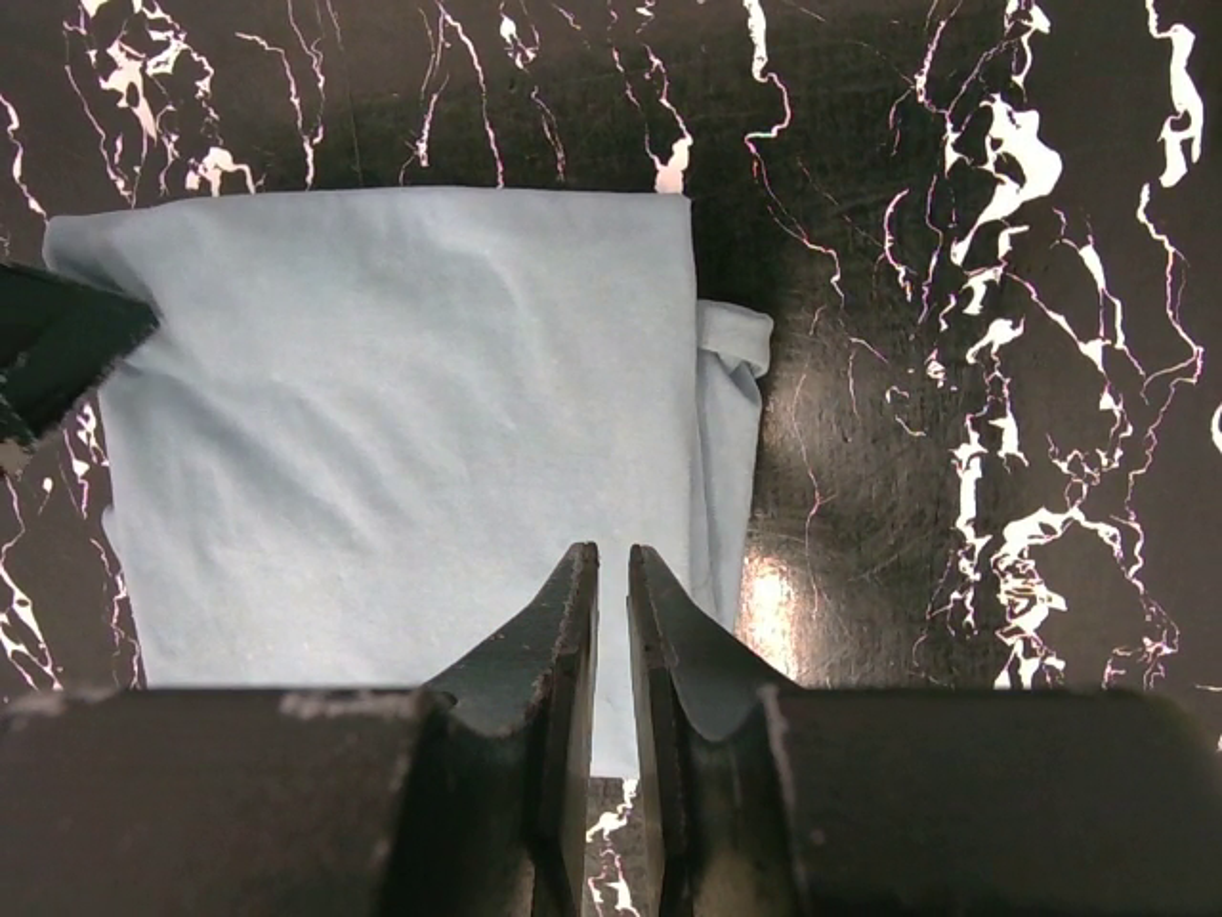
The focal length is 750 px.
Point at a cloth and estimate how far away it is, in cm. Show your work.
Pixel: (396, 392)
Edges: (111, 468), (749, 489)
Apparent span = √((749 - 111)² + (489 - 468)²) = 638 px
Physical span ≈ 25.9 cm
Distance = focal length × physical span / apparent span = 750 × 25.9 / 638 = 30.4 cm
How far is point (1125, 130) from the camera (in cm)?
26.0
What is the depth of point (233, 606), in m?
0.310
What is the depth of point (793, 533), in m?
0.305
